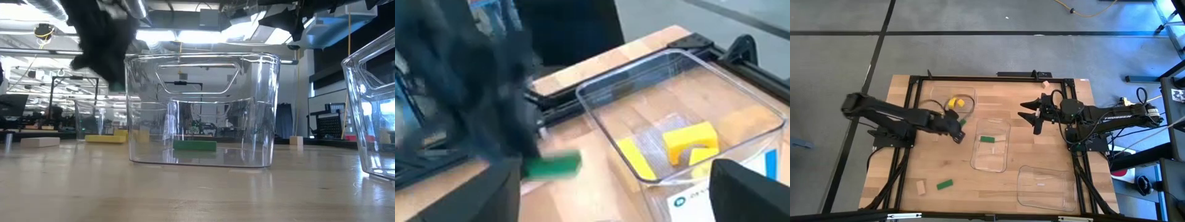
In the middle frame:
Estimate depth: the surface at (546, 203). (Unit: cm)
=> 55.1
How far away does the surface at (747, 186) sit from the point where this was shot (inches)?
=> 3.6
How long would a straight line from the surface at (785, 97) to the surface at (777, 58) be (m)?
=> 1.872
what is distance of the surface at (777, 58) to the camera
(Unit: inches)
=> 90.9
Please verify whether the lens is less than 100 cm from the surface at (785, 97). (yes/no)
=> yes
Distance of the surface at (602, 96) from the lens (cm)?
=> 69.7
